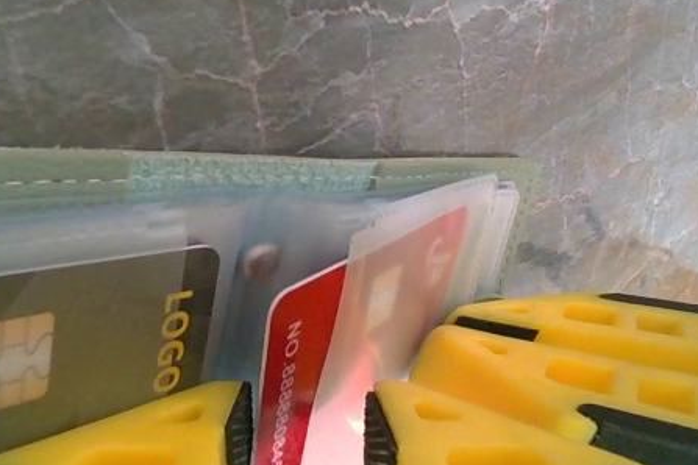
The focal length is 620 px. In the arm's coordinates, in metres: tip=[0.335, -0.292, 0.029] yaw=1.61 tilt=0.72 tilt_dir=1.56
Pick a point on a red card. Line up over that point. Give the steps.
Red card: pixel (295, 383)
Going straight down, the gripper lands at: (303, 403)
Offset right in the picture ≈ -0.002 m
Offset up in the picture ≈ 0.006 m
Picture right, in the arm's axes = (cos(yaw), sin(yaw)) = (cos(1.61), sin(1.61)) = (-0.039, 0.999)
Picture up, in the arm's axes = (-sin(yaw), cos(yaw)) = (-0.999, -0.039)
Move = offset right × picture right + offset up × picture up = -0.002 × (-0.039, 0.999) + 0.006 × (-0.999, -0.039) = (-0.006, -0.002) m
New position = tip + move = (0.335, -0.292) + (-0.006, -0.002) = (0.329, -0.294) m
Distance to move = √((-0.006)² + (-0.002)²) = 0.006 m
Lined up before moving (within 0.02 m)? 0.006 < 0.02, so yes
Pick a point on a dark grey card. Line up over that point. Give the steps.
Dark grey card: pixel (42, 336)
Going straight down, the gripper lands at: (303, 403)
Offset right in the picture ≈ -0.032 m
Offset up in the picture ≈ 0.029 m
Picture right, in the arm's axes = (cos(yaw), sin(yaw)) = (cos(1.61), sin(1.61)) = (-0.039, 0.999)
Picture up, in the arm's axes = (-sin(yaw), cos(yaw)) = (-0.999, -0.039)
Move = offset right × picture right + offset up × picture up = -0.032 × (-0.039, 0.999) + 0.029 × (-0.999, -0.039) = (-0.028, -0.033) m
New position = tip + move = (0.335, -0.292) + (-0.028, -0.033) = (0.307, -0.325) m
Distance to move = √((-0.028)² + (-0.033)²) = 0.043 m
Lined up before moving (within 0.02 m)? 0.043 ≥ 0.02, so no
